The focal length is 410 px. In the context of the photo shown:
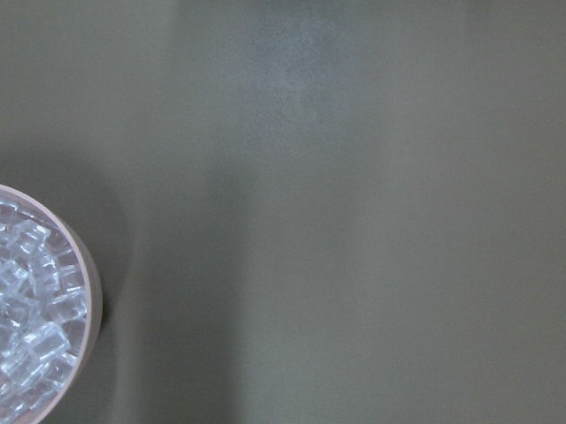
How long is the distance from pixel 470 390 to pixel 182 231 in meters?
0.315

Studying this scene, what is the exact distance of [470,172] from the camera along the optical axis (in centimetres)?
41.5

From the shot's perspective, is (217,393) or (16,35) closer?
(217,393)

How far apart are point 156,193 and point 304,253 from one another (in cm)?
15.8

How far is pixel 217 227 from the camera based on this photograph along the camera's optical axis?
15.79 inches

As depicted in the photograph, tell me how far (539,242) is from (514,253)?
29 millimetres

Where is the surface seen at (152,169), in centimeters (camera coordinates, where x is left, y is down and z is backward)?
(13.1, -4.1, -40.7)

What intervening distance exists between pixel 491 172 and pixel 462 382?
20.9 centimetres

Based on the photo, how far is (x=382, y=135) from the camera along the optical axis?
1.370ft

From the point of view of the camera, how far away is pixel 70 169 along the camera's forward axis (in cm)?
40.5

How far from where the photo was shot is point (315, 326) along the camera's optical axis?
1.284 ft

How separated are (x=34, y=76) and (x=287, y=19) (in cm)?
26.8

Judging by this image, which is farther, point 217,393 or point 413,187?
point 413,187

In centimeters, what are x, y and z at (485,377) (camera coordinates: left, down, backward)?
(-19.2, 16.0, -39.0)

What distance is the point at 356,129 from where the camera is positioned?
0.418 m

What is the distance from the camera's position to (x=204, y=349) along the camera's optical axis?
386 mm

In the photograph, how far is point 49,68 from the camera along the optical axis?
41.8cm

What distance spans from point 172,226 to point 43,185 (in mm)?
134

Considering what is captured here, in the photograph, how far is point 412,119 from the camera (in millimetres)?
420

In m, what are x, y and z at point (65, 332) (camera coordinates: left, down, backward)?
(0.171, 0.096, -0.320)
